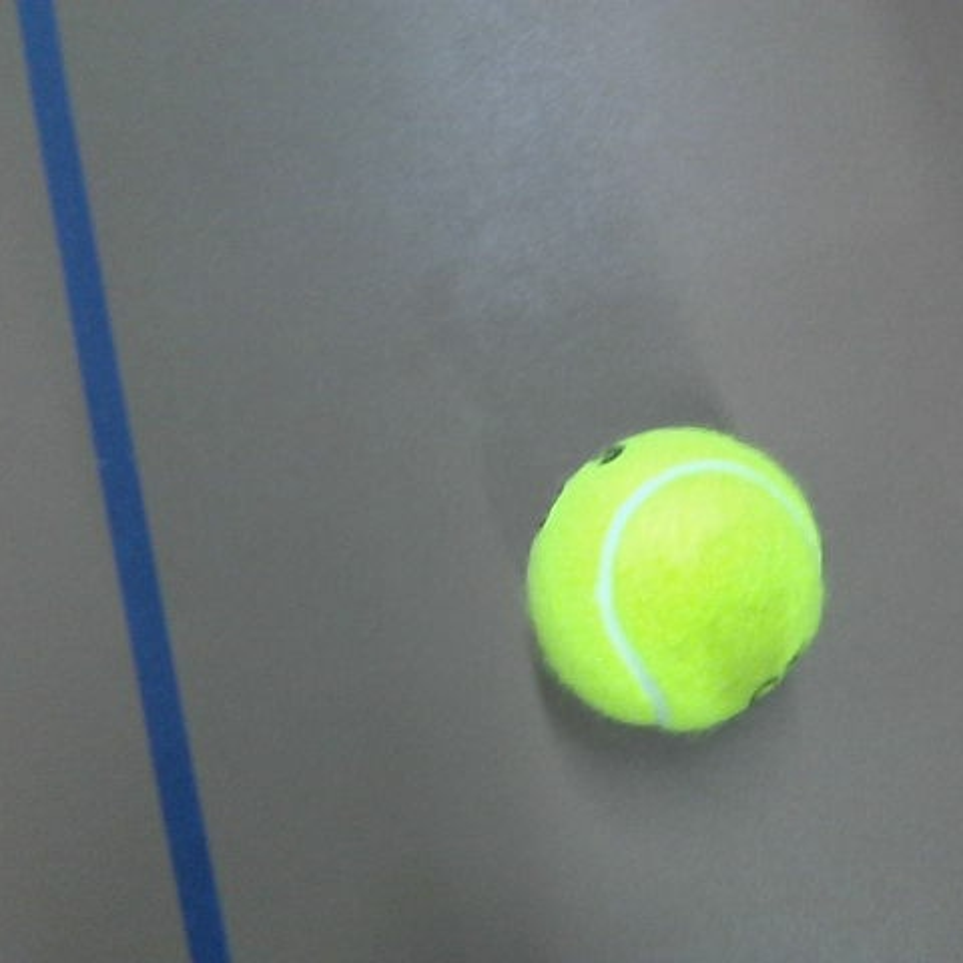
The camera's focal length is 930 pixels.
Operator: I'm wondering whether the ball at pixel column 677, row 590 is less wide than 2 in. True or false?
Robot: False.
